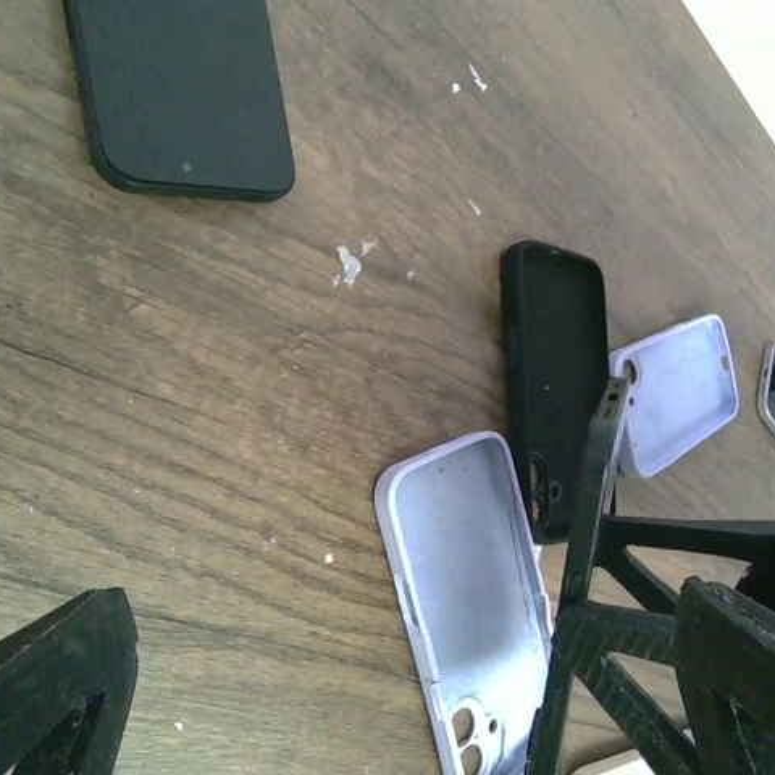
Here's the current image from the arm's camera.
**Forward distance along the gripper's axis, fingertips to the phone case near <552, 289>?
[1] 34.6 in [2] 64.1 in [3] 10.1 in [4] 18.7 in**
3

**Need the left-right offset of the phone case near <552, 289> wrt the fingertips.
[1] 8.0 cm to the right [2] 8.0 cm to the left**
1

